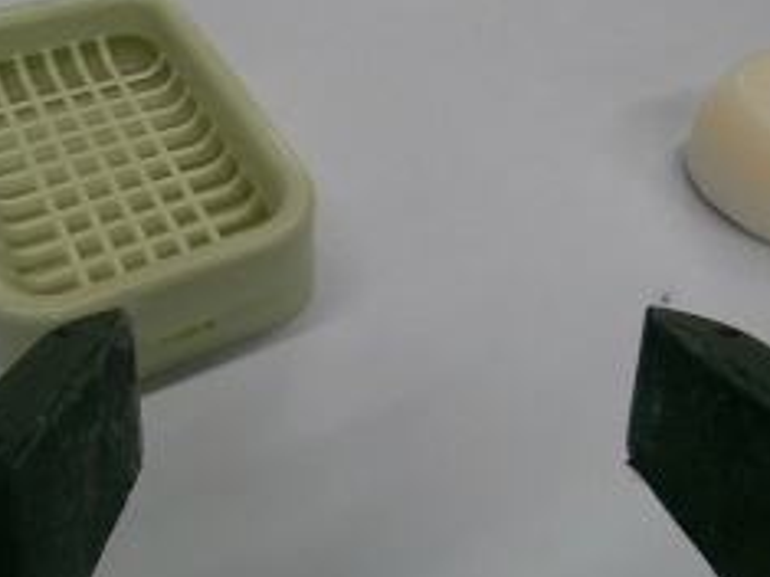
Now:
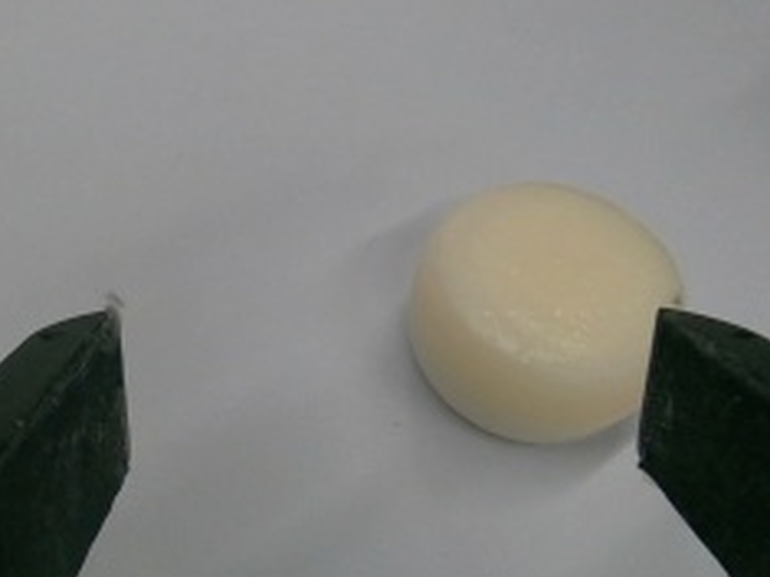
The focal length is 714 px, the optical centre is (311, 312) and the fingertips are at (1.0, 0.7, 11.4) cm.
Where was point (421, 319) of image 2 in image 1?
[708, 146]
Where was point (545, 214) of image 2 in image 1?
out of view
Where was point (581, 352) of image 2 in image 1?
out of view
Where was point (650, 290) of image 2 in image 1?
out of view
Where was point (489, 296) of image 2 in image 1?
out of view
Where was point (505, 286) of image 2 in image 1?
out of view
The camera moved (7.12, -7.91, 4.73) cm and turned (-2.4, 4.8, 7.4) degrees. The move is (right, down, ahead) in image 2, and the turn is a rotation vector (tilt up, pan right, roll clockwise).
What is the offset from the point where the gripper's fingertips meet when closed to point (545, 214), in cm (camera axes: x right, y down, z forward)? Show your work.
Match in image 1: out of view, so can't triangulate
Depth by eye ≈ 18.0 cm
Right of the camera = (x − centre x) × depth / focal length = (545 − 311) × 18.0 / 714 = 5.9 cm
Down from the camera = (y − centre y) × depth / focal length = (214 − 312) × 18.0 / 714 = -2.5 cm
From the fingertips = (right, down, depth) − fingertips = (5.9, -2.5, 18.0) − (1.0, 0.7, 11.4) = (4.9, -3.2, 6.6) cm
Would the fingertips close on that exact spot? no
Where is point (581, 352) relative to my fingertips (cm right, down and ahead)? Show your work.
Match in image 1: out of view, so can't triangulate
Depth by eye ≈ 16.0 cm
Right of the camera = (x − centre x) × depth / focal length = (581 − 311) × 16.0 / 714 = 6.1 cm
Down from the camera = (y − centre y) × depth / focal length = (352 − 312) × 16.0 / 714 = 0.9 cm
From the fingertips = (right, down, depth) − fingertips = (6.1, 0.9, 16.0) − (1.0, 0.7, 11.4) = (5.1, 0.2, 4.6) cm
Would the fingertips close on that exact spot? no
